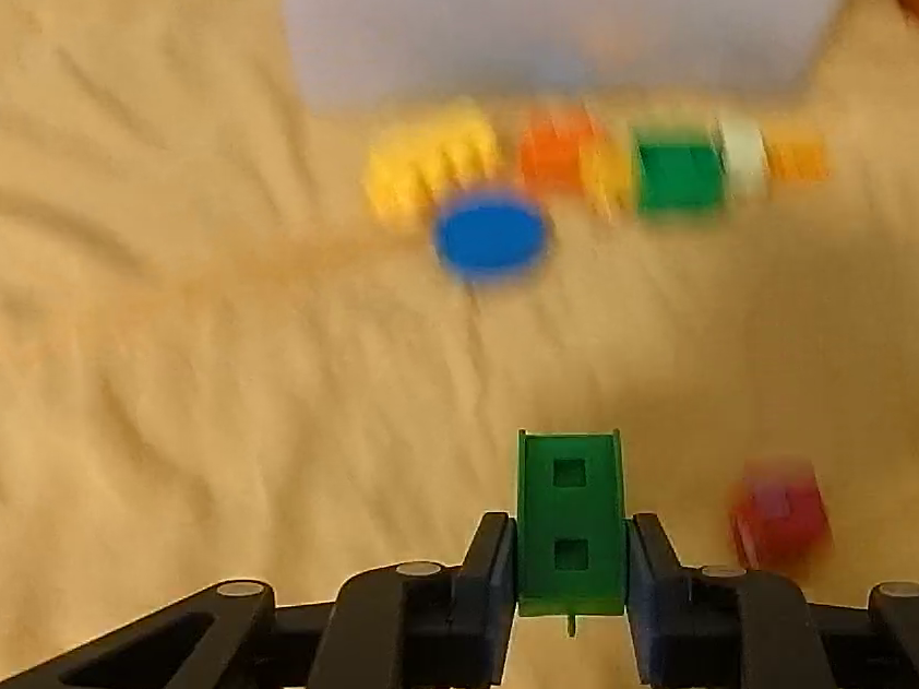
Question: If you pull the red cube located at column 778, row 520 toward the centre of the photo, on which side of it are you, right or left?
[A] left
[B] right
Answer: A

Question: If depth is the z coordinate along the optical axis, pointing away from the lens, is the depth of the blue disc lower than that of the green two-hole brick located at column 571, row 503?
[A] yes
[B] no
Answer: B

Question: Sweeping across the image from its right edge, which of the blue disc or the red cube located at column 778, row 520 would the gripper draw level with first?
[A] the red cube
[B] the blue disc
Answer: A

Question: Is a small rightward camera yaw a good way to centre the yellow cloth located at column 80, row 340?
[A] no
[B] yes
Answer: A

Question: Using screen coordinates where y increases downward, is the dy needed to move a cursor from the green two-hole brick located at column 571, row 503 to the blue disc negative or positive?
[A] negative
[B] positive
Answer: A

